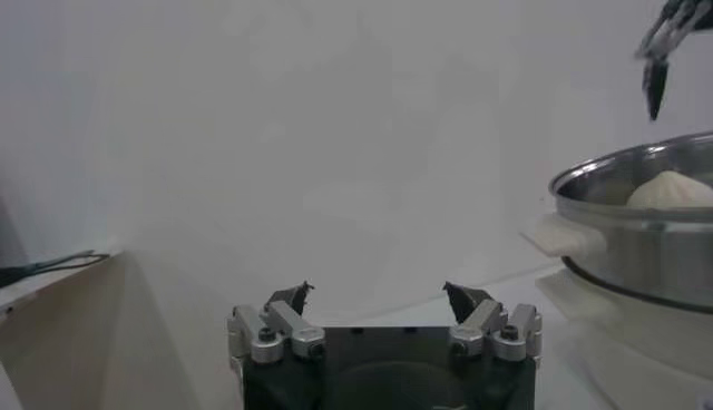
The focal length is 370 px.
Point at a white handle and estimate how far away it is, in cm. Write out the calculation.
Pixel: (563, 238)
Endpoints: (529, 227), (598, 252)
Apparent size = √((598 - 529)² + (252 - 227)²) = 73 px
Real size ≈ 6.2 cm
Distance = focal length × real size / apparent size = 370 × 6.2 / 73 = 31.4 cm
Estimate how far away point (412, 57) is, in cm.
60.8
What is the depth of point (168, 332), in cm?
69.3
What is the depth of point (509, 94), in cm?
62.8
